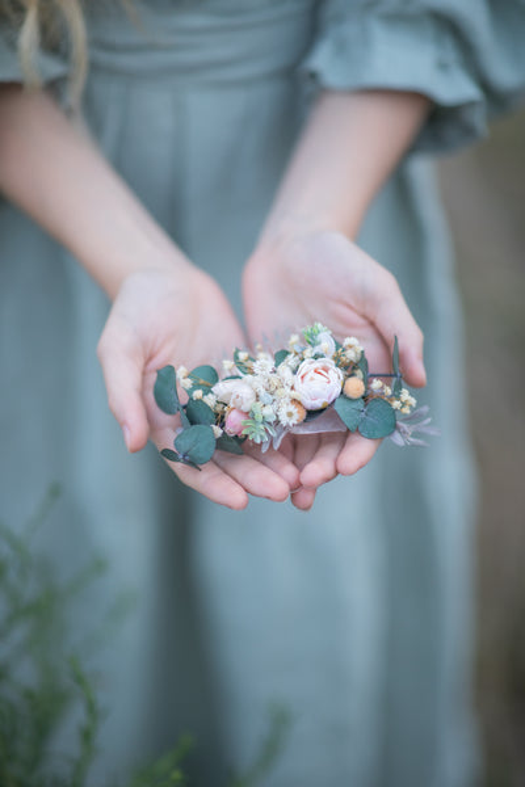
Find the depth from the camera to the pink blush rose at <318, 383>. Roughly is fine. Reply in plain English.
About 41 cm.
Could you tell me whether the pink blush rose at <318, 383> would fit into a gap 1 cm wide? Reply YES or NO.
NO
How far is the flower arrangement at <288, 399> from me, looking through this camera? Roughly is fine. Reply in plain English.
About 42 cm from the camera.
